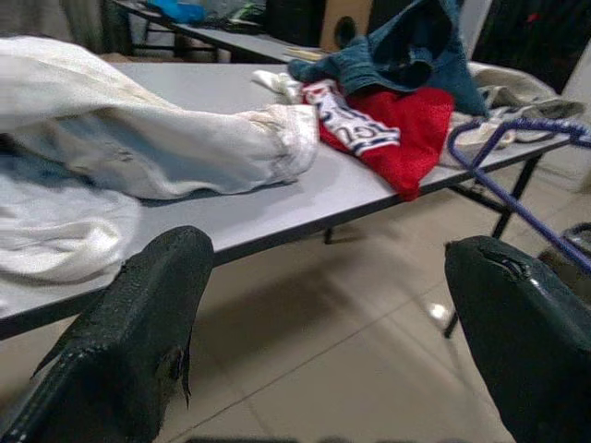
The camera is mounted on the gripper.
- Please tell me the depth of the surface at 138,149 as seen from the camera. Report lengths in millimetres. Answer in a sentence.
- Along the camera's viewing axis, the surface at 138,149 is 291 millimeters out.
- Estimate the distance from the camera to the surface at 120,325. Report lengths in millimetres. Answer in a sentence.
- Seen from the camera, the surface at 120,325 lies at a depth of 60 millimeters.
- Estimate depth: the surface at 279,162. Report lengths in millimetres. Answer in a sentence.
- The surface at 279,162 has a depth from the camera of 376 millimeters.
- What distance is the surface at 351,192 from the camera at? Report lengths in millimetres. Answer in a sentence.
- The surface at 351,192 is at a depth of 429 millimeters.
